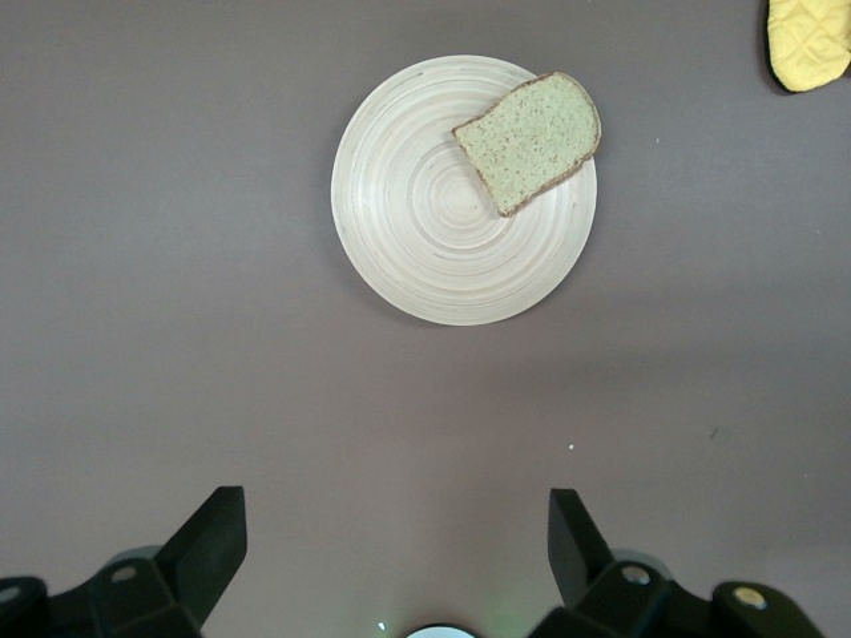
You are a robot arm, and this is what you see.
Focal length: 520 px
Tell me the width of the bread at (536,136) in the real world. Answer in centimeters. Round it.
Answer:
Best guess: 14 cm.
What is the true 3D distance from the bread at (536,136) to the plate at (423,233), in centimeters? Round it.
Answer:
About 17 cm apart.
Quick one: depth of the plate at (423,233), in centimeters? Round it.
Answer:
I'd say 62 cm.
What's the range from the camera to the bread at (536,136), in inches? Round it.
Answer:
I'd say 23 in.
